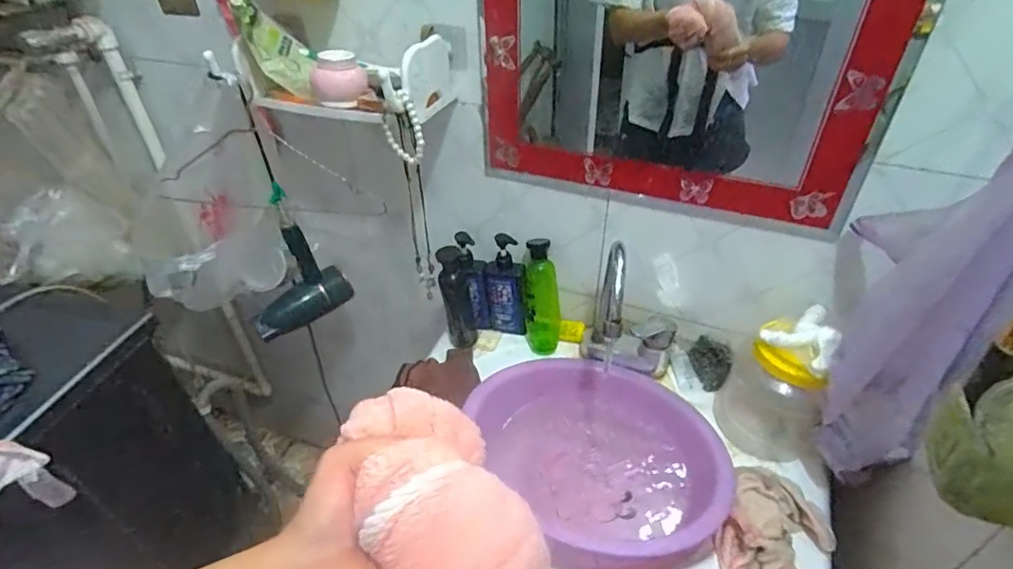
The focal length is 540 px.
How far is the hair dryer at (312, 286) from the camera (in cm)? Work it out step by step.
Endpoints: (259, 335), (347, 280)
True size ≈ 18.2 cm
Size in the image = √((347 − 259)² + (335 − 280)²) = 104 px
Distance from the camera = focal length × true size / size in the image = 540 × 18.2 / 104 = 94.5 cm
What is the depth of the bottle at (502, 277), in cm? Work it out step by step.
Endpoints: (501, 232), (505, 333)
True size ≈ 16.4 cm
Size in the image = √((505 − 501)² + (333 − 232)²) = 101 px
Distance from the camera = focal length × true size / size in the image = 540 × 16.4 / 101 = 87.7 cm
